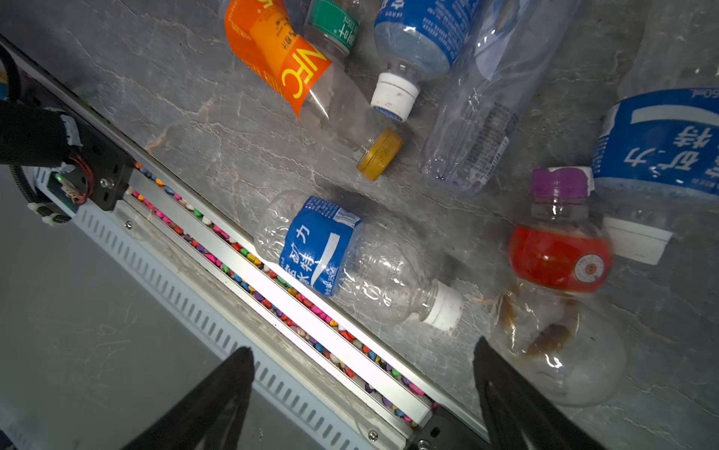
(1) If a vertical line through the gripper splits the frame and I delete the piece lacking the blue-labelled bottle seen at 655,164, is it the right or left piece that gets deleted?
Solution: left
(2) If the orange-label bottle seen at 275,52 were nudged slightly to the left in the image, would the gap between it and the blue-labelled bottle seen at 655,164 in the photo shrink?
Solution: no
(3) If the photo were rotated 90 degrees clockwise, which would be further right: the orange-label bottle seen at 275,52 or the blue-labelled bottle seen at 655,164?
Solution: the orange-label bottle
